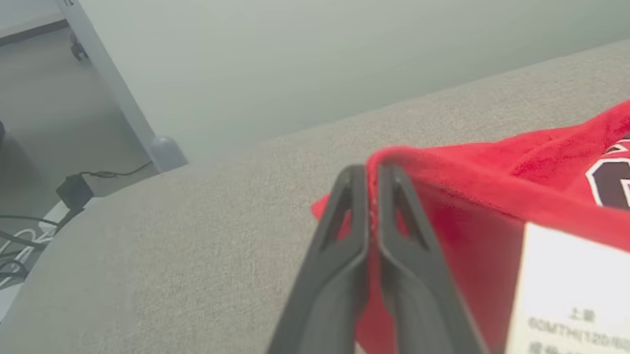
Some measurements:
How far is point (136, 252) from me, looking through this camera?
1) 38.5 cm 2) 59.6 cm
1

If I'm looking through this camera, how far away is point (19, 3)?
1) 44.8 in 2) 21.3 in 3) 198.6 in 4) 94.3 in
4

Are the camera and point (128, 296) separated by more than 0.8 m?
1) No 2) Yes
1

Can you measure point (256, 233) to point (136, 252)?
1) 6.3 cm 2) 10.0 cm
2

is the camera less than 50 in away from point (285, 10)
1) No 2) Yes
2

